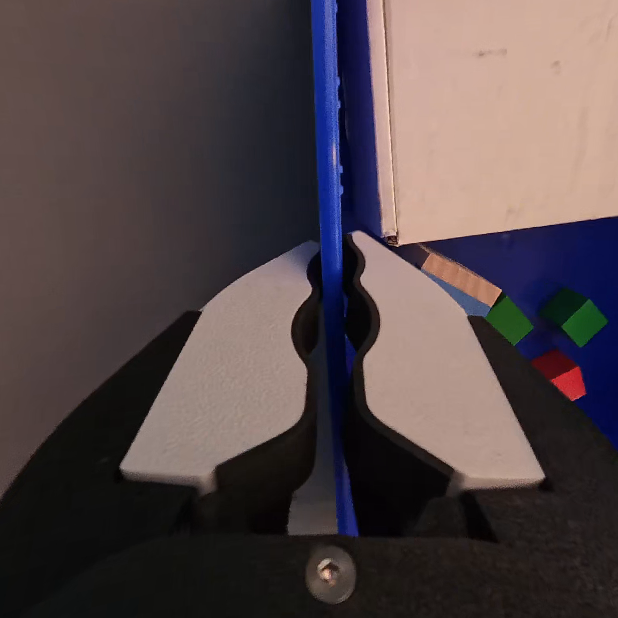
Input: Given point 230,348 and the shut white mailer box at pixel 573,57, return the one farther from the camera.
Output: The shut white mailer box at pixel 573,57 is the more distant one.
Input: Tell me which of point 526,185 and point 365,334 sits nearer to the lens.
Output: point 365,334
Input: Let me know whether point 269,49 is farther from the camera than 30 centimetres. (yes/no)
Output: No
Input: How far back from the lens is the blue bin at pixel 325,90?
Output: It's roughly 9.8 centimetres from the lens.
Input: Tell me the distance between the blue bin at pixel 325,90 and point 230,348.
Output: 6.3 centimetres
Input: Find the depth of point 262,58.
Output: The camera is 17.2 centimetres from point 262,58.
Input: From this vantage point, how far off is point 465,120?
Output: 13.6 centimetres.
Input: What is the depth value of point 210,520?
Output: Looks like 6.2 centimetres.
